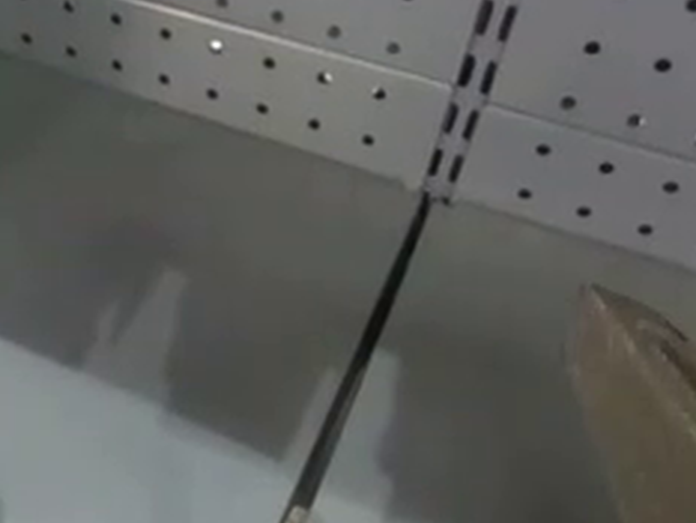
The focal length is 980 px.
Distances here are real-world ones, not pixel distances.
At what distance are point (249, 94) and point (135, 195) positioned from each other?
7.3cm

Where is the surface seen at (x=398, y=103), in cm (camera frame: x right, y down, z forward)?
(1.9, -6.7, 44.4)

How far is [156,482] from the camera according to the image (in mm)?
343

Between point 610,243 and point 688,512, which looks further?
point 610,243

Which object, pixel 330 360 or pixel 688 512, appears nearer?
pixel 688 512

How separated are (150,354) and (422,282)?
0.12 meters

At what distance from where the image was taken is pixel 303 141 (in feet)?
1.52

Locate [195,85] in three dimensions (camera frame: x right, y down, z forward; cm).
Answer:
(-7.1, -8.2, 46.3)

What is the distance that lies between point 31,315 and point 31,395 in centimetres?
3.8

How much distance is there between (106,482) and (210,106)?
201 mm

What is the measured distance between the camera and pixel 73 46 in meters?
0.47

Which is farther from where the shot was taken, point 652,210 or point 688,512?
point 652,210

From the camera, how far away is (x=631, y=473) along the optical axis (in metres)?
0.12

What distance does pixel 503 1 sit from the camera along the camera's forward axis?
1.342ft

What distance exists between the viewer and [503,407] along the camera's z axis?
0.39 metres

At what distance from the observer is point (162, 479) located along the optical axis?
1.129ft

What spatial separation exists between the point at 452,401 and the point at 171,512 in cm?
11.6

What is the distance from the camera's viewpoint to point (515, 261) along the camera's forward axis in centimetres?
43.7

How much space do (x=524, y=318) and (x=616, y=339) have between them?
295 millimetres

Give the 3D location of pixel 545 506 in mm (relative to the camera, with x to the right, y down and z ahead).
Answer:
(67, 87, 364)

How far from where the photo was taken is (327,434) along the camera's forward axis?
0.37 m
